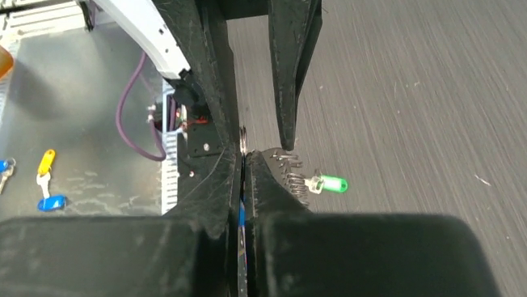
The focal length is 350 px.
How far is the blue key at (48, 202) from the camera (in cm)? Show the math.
Physical span: about 4.9 cm
Edge pixels: (37, 205), (65, 200)
Span in pixels = sqrt((65 - 37)^2 + (205 - 200)^2) = 28 px
Depth = focal length * physical span / span in pixels = 350 * 4.9 / 28 = 61.3 cm
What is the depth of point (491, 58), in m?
0.616
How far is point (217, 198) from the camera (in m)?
0.089
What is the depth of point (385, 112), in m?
0.594
